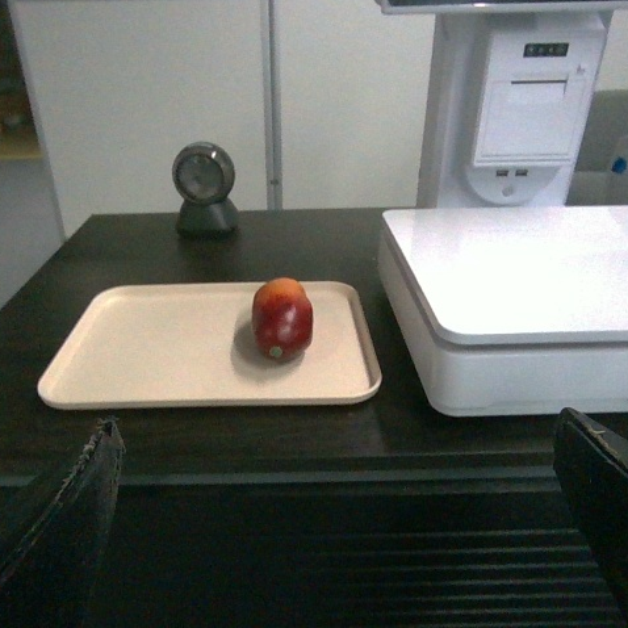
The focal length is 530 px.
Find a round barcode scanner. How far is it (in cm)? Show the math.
Pixel: (205, 188)
Endpoints: (201, 142), (207, 235)
Size in pixels = sqrt((207 - 201)**2 + (235 - 142)**2) = 93 px
Actual size ~ 13.5 cm
Distance from the camera = focal length * actual size / size in pixels = 530 * 13.5 / 93 = 76.9 cm
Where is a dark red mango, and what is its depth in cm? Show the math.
Pixel: (284, 317)
Endpoints: (251, 319), (313, 319)
Size in pixels = 313 - 251 = 62 px
Actual size ~ 5.8 cm
Distance from the camera = focal length * actual size / size in pixels = 530 * 5.8 / 62 = 49.6 cm
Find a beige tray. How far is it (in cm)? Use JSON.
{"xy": [158, 344], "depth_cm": 54.2}
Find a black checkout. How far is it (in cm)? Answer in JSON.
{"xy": [250, 451], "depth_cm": 41.1}
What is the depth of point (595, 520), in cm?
8.8
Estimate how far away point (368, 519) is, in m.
0.414
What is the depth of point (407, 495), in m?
0.404
